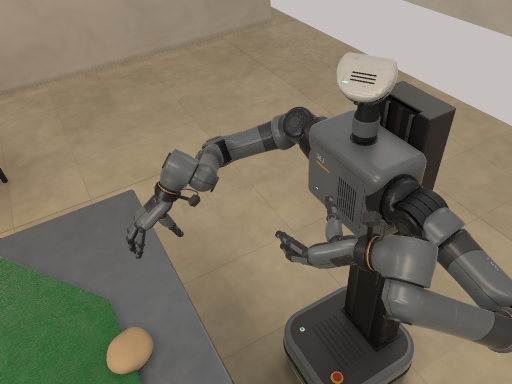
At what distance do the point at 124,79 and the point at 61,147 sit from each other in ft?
3.900

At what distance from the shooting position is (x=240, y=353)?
6.396 feet

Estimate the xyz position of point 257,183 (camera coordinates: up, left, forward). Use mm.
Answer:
(59, -10, 2864)

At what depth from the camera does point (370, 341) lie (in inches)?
66.14

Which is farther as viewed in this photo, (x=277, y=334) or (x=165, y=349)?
(x=277, y=334)

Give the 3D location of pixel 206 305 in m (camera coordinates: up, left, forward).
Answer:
(-0.590, 0.257, 2.158)

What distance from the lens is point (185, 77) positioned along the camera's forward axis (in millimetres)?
4166

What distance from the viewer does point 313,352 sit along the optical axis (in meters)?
1.669

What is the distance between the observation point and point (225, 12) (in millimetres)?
4802

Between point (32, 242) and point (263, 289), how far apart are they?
114.9 centimetres

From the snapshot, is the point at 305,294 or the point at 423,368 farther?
the point at 305,294

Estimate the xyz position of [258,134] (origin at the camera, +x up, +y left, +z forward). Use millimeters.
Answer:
(172, -7, 1246)

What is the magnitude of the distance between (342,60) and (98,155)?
274.4 cm

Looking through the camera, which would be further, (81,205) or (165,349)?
(81,205)

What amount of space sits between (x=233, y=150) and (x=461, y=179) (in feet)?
6.732

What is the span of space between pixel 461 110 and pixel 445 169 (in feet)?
2.726

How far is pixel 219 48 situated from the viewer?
465.6cm

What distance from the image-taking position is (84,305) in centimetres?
126.1

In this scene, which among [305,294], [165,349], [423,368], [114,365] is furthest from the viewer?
[305,294]

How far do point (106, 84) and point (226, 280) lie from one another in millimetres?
2798

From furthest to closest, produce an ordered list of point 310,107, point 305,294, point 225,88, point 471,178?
point 225,88 > point 310,107 > point 471,178 > point 305,294

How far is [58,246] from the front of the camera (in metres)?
1.498

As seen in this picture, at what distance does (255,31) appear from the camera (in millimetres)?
4967
